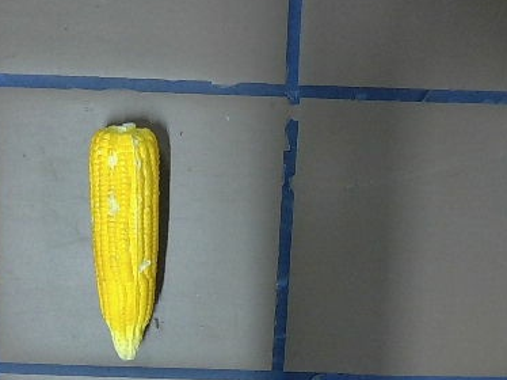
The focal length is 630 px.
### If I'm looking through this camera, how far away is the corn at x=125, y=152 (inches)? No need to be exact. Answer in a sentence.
Relative to the camera, the corn at x=125, y=152 sits at a depth of 17 in.

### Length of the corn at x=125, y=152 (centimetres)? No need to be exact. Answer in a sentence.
A ruler laid along the corn at x=125, y=152 would read about 18 cm.

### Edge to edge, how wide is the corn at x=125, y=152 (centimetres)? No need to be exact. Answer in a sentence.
For the corn at x=125, y=152, the width is 5 cm.

